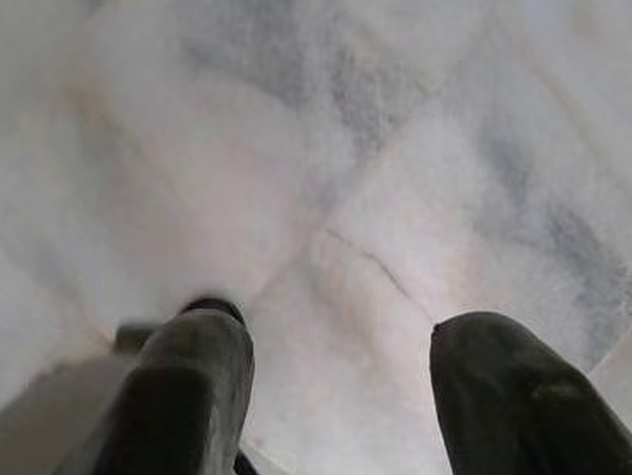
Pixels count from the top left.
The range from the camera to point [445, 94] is 0.629 meters.
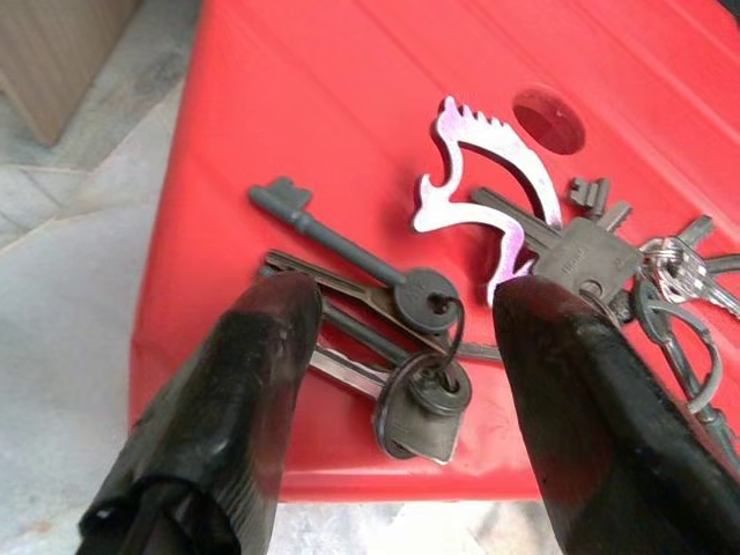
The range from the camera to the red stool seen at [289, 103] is 0.145 meters.
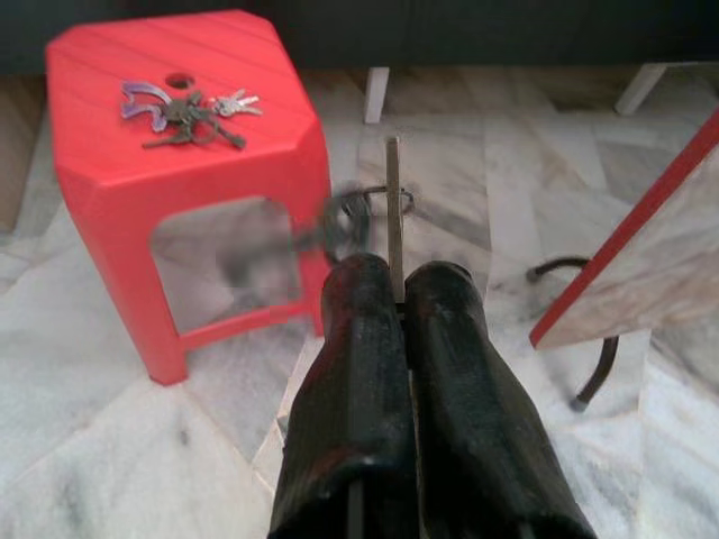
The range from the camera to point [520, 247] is 1.005 meters.
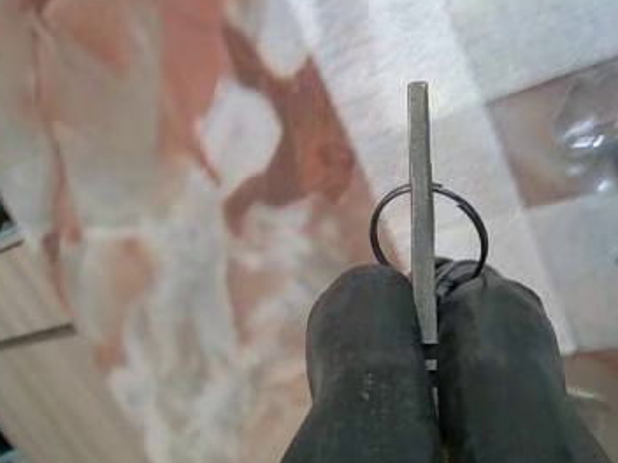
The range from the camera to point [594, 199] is 0.140 meters.
